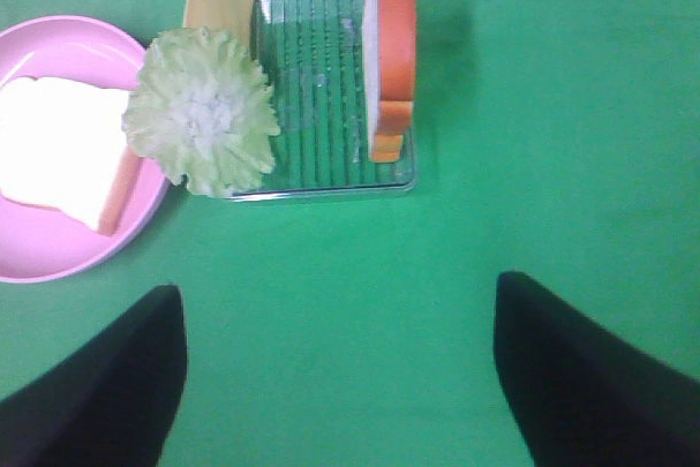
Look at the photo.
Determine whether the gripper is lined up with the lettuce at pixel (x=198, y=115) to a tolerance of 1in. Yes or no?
No
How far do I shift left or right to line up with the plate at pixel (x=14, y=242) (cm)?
It's 22.9cm to the left.
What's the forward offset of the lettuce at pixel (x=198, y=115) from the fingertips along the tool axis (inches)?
The lettuce at pixel (x=198, y=115) is 10.5in ahead.
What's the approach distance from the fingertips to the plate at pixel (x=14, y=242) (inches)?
Around 11.3in forward.
